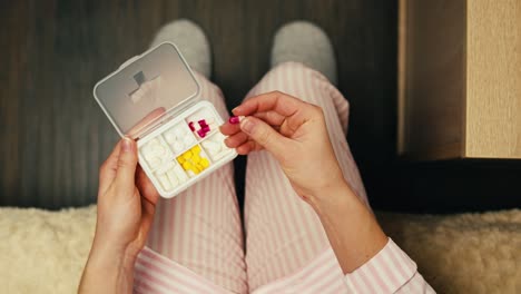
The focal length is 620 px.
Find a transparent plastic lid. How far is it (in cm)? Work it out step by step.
Position in the image: (147, 90)
Edge pixels: (107, 115), (187, 65)
Apparent size = sqrt((187 - 107)**2 + (115 - 65)**2) = 94 px
Actual size ~ 10.3 cm
Distance = focal length * actual size / apparent size = 620 * 10.3 / 94 = 67.9 cm
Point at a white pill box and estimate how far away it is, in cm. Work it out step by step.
Position in the image: (165, 118)
Edge pixels: (129, 60), (202, 178)
Apparent size = sqrt((202 - 129)**2 + (178 - 60)**2) = 139 px
Actual size ~ 15.0 cm
Distance = focal length * actual size / apparent size = 620 * 15.0 / 139 = 66.9 cm
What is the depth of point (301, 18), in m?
0.973
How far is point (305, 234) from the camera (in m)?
0.684
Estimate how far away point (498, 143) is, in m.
0.611
